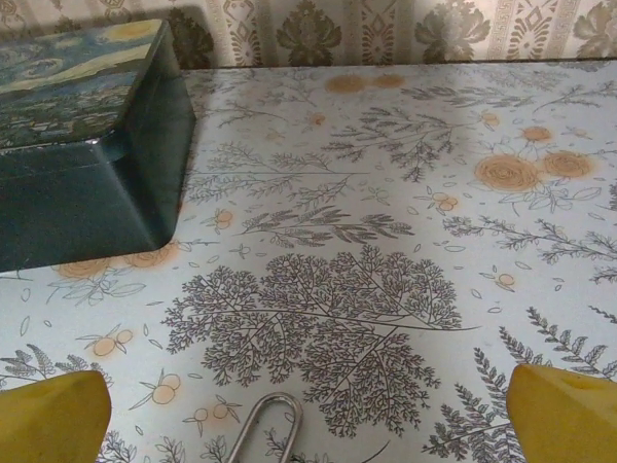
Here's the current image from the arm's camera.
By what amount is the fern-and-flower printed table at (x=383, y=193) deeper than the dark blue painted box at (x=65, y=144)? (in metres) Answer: 0.077
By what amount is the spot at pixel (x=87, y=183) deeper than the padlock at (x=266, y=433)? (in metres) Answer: 0.041
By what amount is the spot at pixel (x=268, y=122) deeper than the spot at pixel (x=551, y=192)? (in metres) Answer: 0.095
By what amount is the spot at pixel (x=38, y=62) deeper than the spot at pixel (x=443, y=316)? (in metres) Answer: 0.071
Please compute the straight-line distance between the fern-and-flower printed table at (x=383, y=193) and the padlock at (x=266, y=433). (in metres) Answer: 0.166
